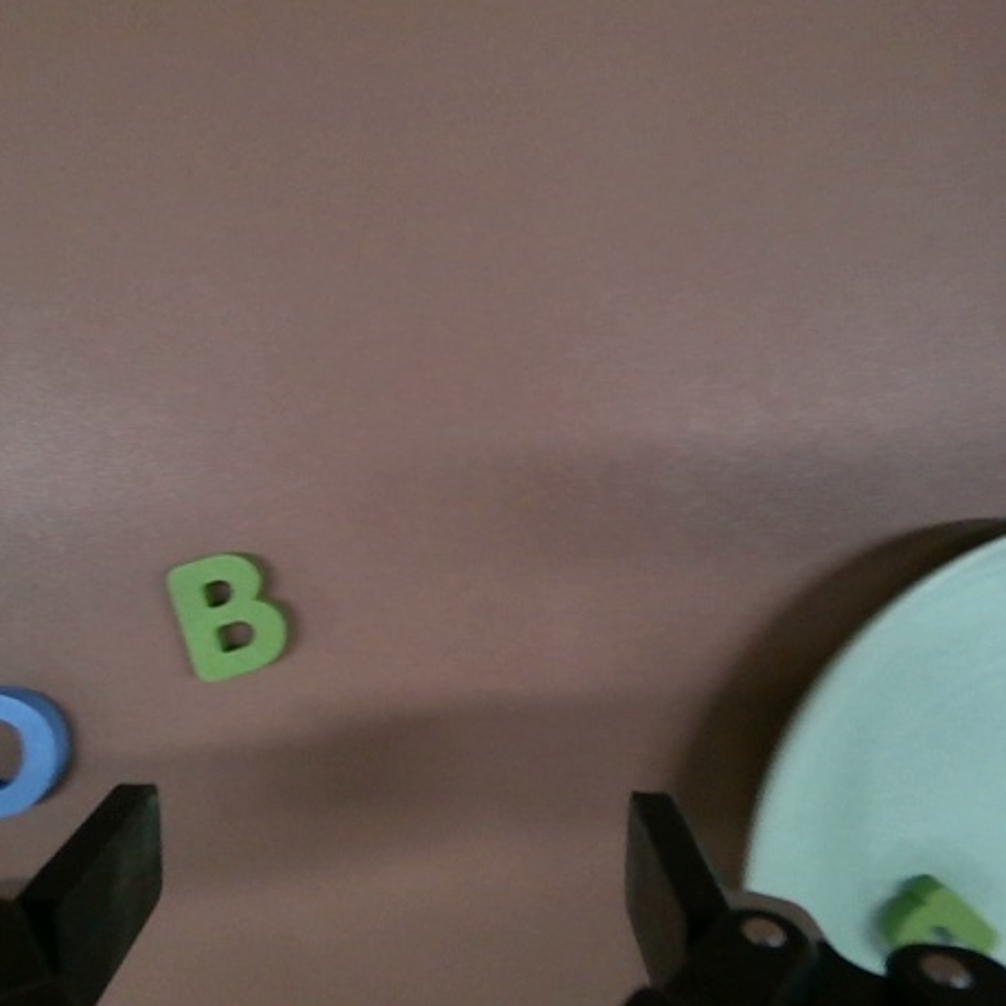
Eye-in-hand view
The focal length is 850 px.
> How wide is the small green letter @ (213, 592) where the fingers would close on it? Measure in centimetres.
2.3
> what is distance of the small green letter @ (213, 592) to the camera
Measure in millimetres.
223
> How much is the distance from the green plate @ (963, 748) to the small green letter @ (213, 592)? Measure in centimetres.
21.0
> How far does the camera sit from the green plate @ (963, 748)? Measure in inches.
9.2
